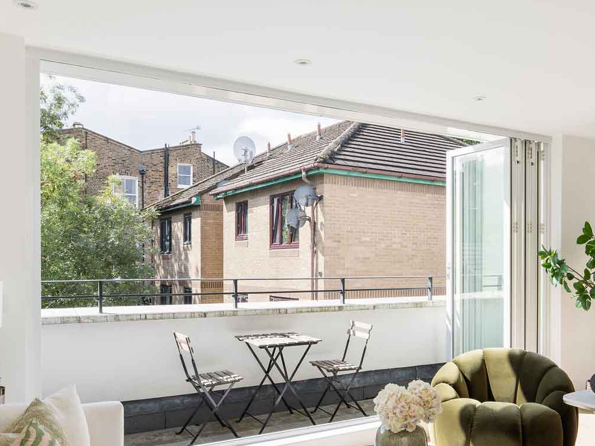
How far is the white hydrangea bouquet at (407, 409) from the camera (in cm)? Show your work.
Opposite edges: (373, 405), (441, 405)
True span ~ 27.4 cm
Apparent span = 441 - 373 = 68 px
Focal length ~ 600 px
Distance = focal length * true span / apparent span = 600 * 27.4 / 68 = 241.8 cm
